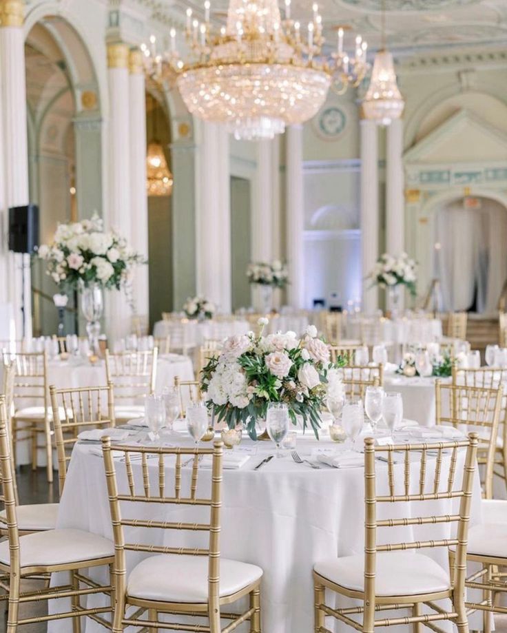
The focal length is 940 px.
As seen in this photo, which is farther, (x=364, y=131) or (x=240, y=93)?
(x=364, y=131)

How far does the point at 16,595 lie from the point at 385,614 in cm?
140

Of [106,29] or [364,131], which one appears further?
[364,131]

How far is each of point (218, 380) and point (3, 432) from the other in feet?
3.00

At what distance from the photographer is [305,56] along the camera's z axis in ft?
60.7

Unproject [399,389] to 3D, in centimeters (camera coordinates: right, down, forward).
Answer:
(103, 52, 662)

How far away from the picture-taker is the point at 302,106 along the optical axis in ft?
29.2

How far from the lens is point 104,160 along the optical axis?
1239 centimetres

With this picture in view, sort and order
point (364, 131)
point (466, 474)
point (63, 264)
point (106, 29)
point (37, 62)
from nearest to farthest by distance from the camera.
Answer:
1. point (466, 474)
2. point (63, 264)
3. point (106, 29)
4. point (37, 62)
5. point (364, 131)

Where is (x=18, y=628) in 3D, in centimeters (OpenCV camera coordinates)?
(-106, 141, 424)

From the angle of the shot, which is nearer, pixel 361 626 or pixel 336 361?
pixel 361 626

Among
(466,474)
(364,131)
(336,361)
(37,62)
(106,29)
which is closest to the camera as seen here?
(466,474)

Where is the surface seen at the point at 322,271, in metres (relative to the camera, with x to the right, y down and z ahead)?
(1.37, -0.91, 18.69)

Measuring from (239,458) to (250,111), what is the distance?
227 inches

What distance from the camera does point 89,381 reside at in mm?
7703

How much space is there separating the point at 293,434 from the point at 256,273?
11899 millimetres

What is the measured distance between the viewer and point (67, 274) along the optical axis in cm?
821

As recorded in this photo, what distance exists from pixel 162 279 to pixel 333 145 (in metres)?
4.40

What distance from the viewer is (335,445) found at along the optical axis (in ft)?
13.0

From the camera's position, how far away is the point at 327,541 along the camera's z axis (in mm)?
3480

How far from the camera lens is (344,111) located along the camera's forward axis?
18.3 meters

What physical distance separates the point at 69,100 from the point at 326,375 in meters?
13.5

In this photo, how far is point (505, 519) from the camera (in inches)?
160
